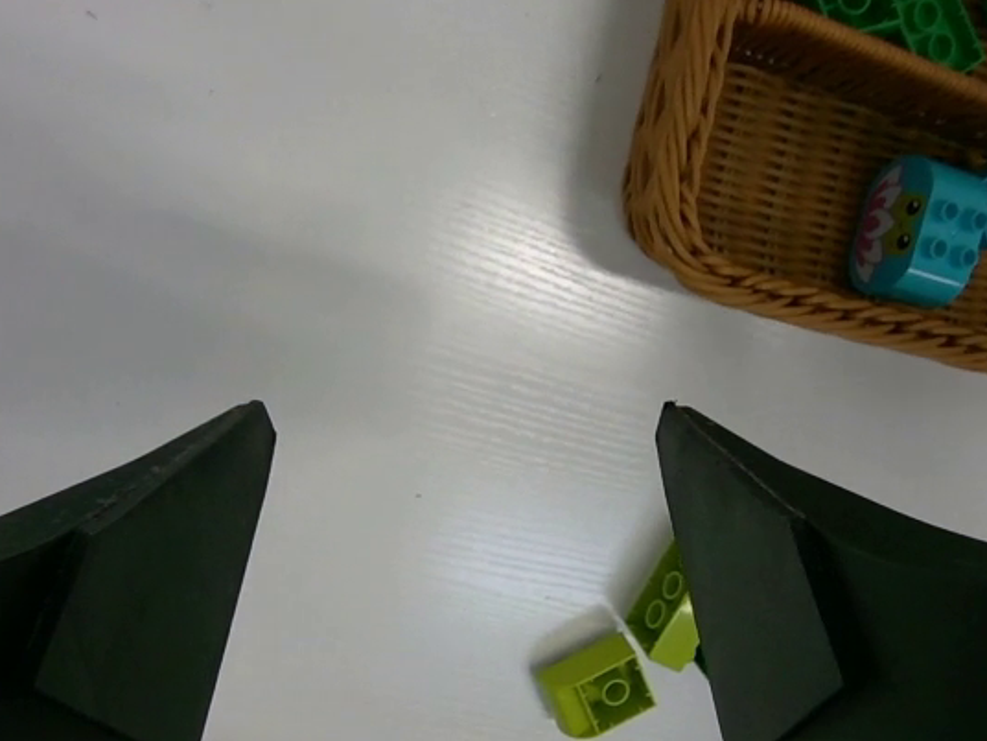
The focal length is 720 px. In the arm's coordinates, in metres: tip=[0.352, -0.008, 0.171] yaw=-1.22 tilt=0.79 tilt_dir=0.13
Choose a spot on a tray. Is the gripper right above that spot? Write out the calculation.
Tray: at (776, 107)
Where the gripper would land: (397, 334)
Offset right in the image ≈ 0.169 m
Offset up in the image ≈ 0.097 m
Image right, in the arm's axes = (cos(yaw), sin(yaw)) = (cos(-1.22), sin(-1.22)) = (0.344, -0.939)
Image up, in the arm's axes = (-sin(yaw), cos(yaw)) = (0.939, 0.344)
Move = offset right * image right + offset up * image up = 0.169 * (0.344, -0.939) + 0.097 * (0.939, 0.344) = (0.149, -0.125) m
Goal = tip + move = (0.352, -0.008) + (0.149, -0.125) = (0.501, -0.133) m
Distance to move = sqrt(0.149^2 + (-0.125)^2) = 0.194 m
Lined up (within 0.02 m)? 0.194 >= 0.02, so no
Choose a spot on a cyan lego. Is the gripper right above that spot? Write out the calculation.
Cyan lego: at (923, 218)
Where the gripper would land: (397, 334)
Offset right in the image ≈ 0.215 m
Offset up in the image ≈ 0.047 m
Image right, in the arm's axes = (cos(yaw), sin(yaw)) = (cos(-1.22), sin(-1.22)) = (0.344, -0.939)
Image up, in the arm's axes = (-sin(yaw), cos(yaw)) = (0.939, 0.344)
Move = offset right * image right + offset up * image up = 0.215 * (0.344, -0.939) + 0.047 * (0.939, 0.344) = (0.118, -0.186) m
Goal = tip + move = (0.352, -0.008) + (0.118, -0.186) = (0.470, -0.194) m
Distance to move = sqrt(0.118^2 + (-0.186)^2) = 0.220 m
Lined up (within 0.02 m)? 0.220 >= 0.02, so no
